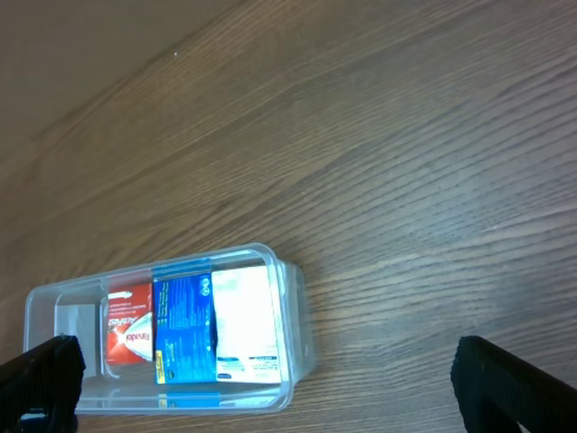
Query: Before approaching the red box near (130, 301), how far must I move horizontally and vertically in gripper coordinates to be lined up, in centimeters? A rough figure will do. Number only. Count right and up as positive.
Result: -16, -21
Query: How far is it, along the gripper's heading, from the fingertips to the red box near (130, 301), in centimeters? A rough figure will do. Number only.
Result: 31
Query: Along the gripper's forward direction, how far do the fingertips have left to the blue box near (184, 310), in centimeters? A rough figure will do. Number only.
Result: 27
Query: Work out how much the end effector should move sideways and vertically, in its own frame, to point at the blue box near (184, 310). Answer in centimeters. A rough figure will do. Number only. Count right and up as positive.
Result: -9, -20
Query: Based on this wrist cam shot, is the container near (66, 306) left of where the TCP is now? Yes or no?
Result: Yes
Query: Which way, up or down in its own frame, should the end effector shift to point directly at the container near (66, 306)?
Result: down
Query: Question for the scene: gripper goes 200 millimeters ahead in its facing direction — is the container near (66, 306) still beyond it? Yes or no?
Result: Yes
